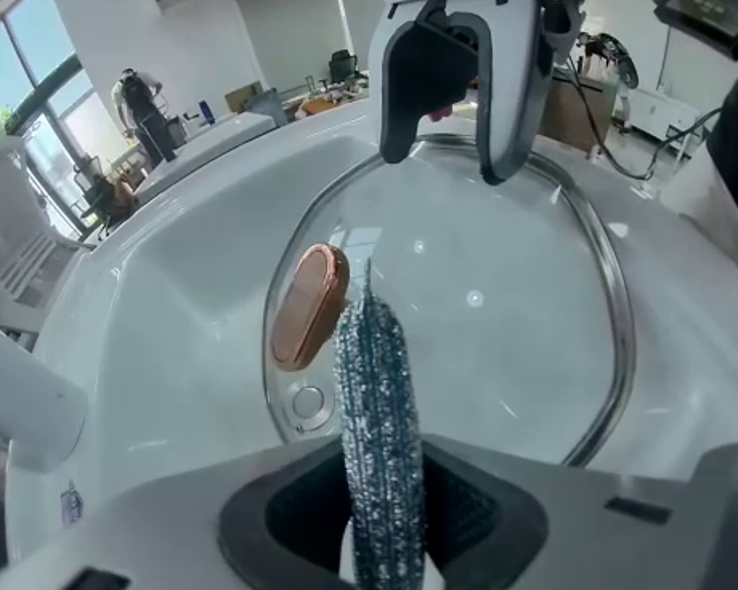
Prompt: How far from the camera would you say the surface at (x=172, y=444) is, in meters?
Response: 0.125

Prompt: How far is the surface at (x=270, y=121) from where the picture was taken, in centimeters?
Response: 54.0

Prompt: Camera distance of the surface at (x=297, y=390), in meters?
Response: 0.248

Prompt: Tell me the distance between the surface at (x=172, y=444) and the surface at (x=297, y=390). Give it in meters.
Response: 0.137

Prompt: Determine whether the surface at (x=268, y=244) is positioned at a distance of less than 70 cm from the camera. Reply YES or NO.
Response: YES.

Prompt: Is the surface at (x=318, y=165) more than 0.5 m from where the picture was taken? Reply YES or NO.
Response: NO.

